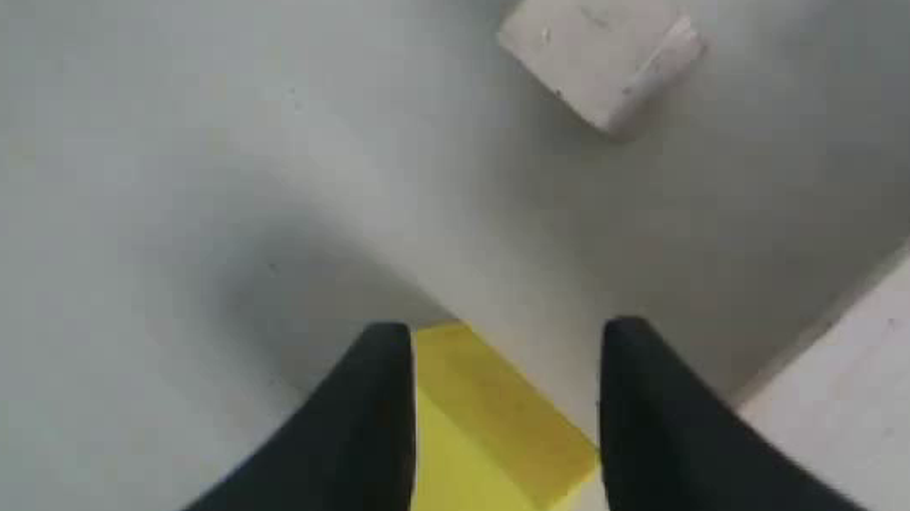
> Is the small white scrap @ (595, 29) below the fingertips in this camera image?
no
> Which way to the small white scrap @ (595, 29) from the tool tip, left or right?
right
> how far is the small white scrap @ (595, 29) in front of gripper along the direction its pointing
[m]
0.128
